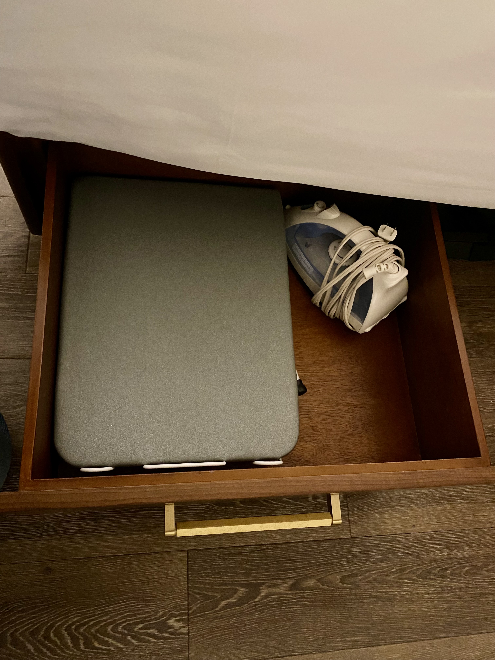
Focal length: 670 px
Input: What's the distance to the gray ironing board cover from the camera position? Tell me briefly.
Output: It's 100.0 cm away.
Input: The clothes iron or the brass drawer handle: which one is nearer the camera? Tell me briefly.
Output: Going with the brass drawer handle.
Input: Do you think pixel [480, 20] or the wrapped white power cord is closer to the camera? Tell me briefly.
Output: Closer: pixel [480, 20]
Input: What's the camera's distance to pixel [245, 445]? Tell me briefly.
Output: Roughly 96.4 cm from the viewpoint.
